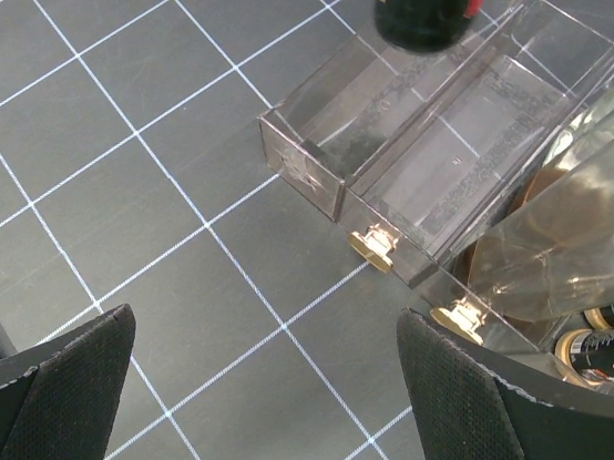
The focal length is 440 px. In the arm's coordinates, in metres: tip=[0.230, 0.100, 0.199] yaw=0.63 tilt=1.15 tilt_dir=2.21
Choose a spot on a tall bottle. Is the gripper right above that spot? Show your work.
Tall bottle: pixel (421, 27)
Spot straight below the gripper: (273, 357)
Gap right in the picture ≈ 0.088 m
Gap up in the picture ≈ 0.181 m
Picture right, in the arm's axes = (cos(yaw), sin(yaw)) = (cos(0.63), sin(0.63)) = (0.808, 0.589)
Picture up, in the arm's axes = (-sin(yaw), cos(yaw)) = (-0.589, 0.808)
Move = gap right · picture right + gap up · picture up = 0.088 · (0.808, 0.589) + 0.181 · (-0.589, 0.808) = (-0.036, 0.198) m
Target = tip + move = (0.230, 0.100) + (-0.036, 0.198) = (0.194, 0.298) m
Distance to move = √((-0.036)² + 0.198²) = 0.201 m
Lined up (within 0.02 m)? 0.201 ≥ 0.02, so no
